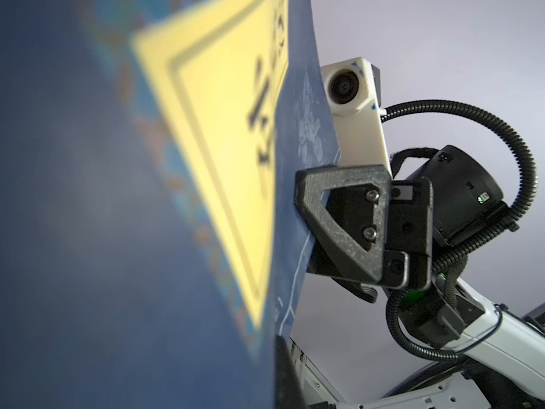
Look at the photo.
Looking at the point at (x=535, y=145) and the point at (x=451, y=183), the camera sits closer to the point at (x=451, y=183).
From where the picture was taken, the point at (x=492, y=88) is about 58.9cm away.
Looking through the camera, the point at (x=490, y=379) is about 42.3cm away.
The depth at the point at (x=268, y=342) is 8.5cm.
The point at (x=535, y=145) and the point at (x=492, y=88) sit about 12.4cm from each other.
The Euclidean distance from the point at (x=451, y=183) to the point at (x=426, y=26) measures 48.0cm.
The photo places the point at (x=426, y=26) at a depth of 58.5cm.
